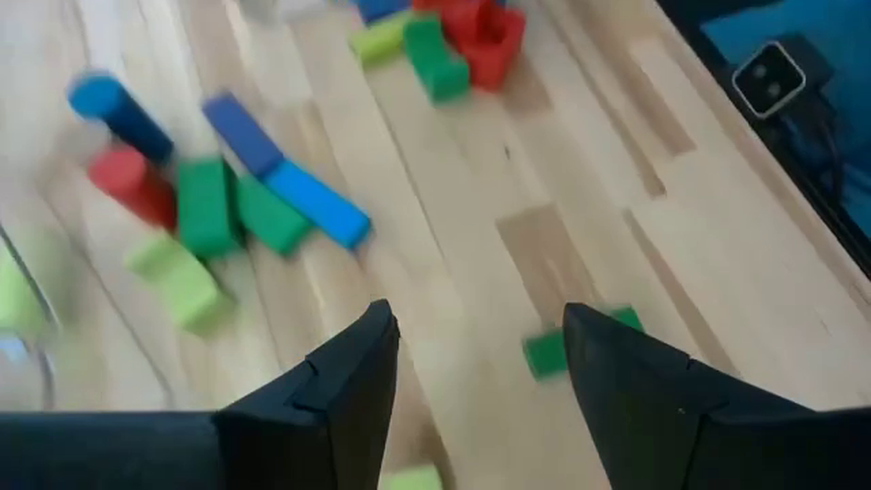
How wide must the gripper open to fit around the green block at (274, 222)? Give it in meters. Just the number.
0.028
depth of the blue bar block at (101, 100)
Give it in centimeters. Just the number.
26.3
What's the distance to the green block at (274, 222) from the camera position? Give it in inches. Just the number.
11.4
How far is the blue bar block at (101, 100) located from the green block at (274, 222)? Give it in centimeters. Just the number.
12.2
